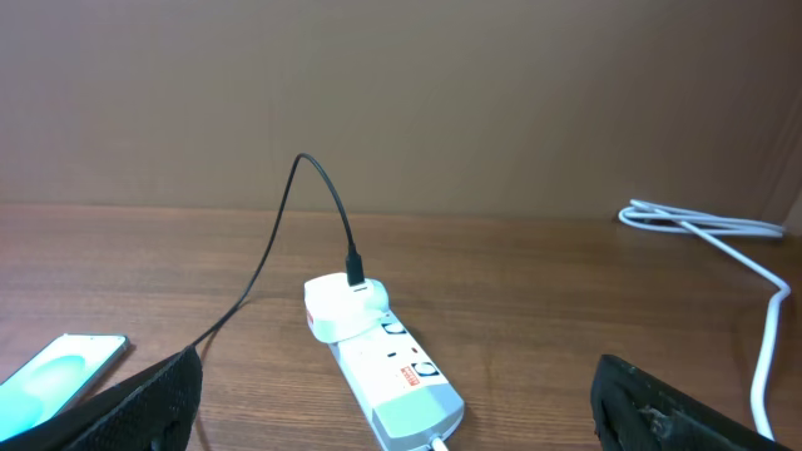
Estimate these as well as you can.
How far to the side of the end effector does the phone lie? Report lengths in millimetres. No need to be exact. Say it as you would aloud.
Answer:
Two hundred seventy-eight millimetres to the left.
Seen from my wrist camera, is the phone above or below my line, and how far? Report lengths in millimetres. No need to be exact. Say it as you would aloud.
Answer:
One hundred seventy-seven millimetres down.
